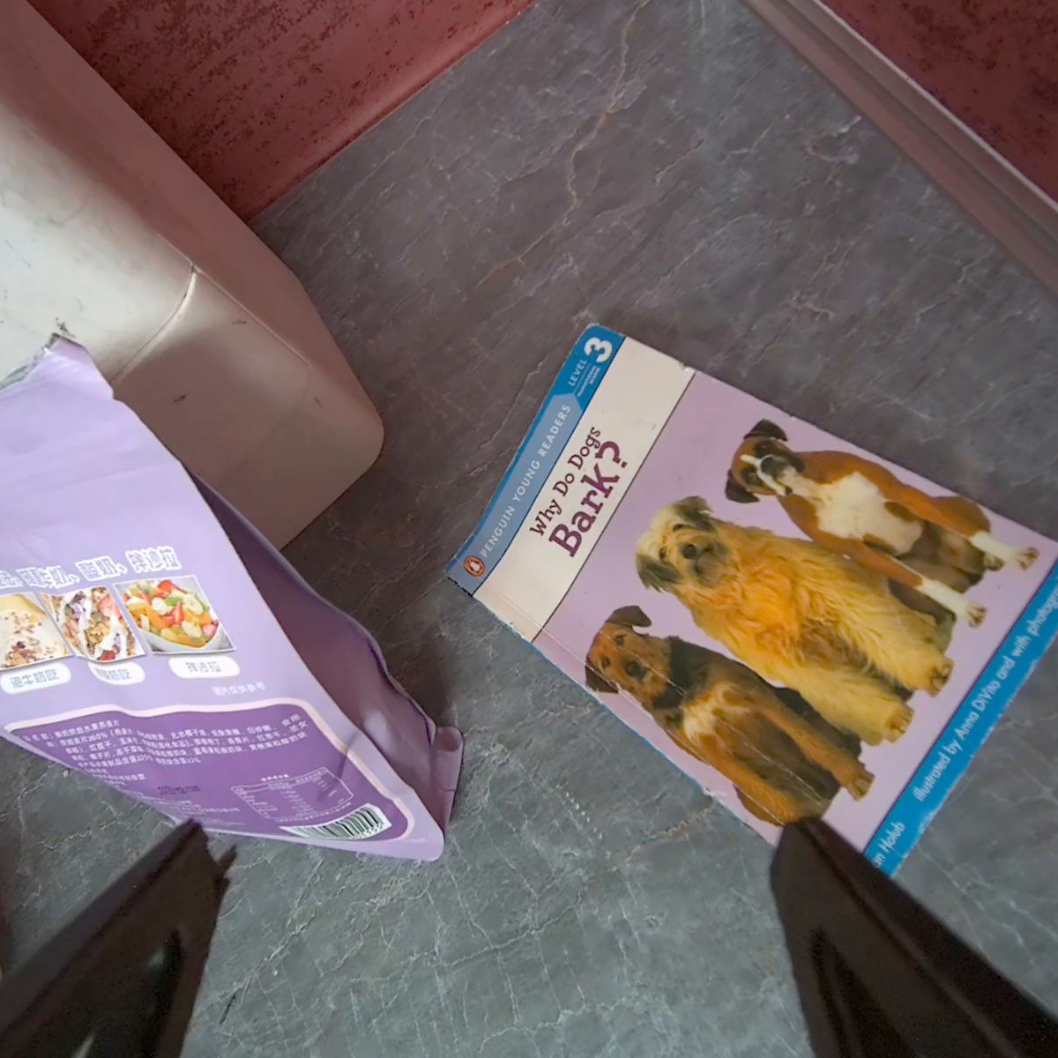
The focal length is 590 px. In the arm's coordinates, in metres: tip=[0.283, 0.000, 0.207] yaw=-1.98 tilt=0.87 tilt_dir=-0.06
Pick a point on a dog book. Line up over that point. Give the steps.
Dog book: pixel (778, 585)
Going straight down, the gripper lands at: (659, 786)
Offset right in the picture: about 0.058 m
Offset up in the picture: about 0.079 m
Picture right, in the arm's axes = (cos(yaw), sin(yaw)) = (cos(-1.98), sin(-1.98)) = (-0.398, -0.917)
Picture up, in the arm's axes = (-sin(yaw), cos(yaw)) = (0.917, -0.398)
Move = offset right * picture right + offset up * picture up = 0.058 * (-0.398, -0.917) + 0.079 * (0.917, -0.398) = (0.049, -0.085) m
New position = tip + move = (0.283, 0.000) + (0.049, -0.085) = (0.332, -0.085) m
Length of the move = sqrt(0.049^2 + (-0.085)^2) = 0.098 m
Lined up before moving (within 0.02 m)? 0.098 >= 0.02, so no
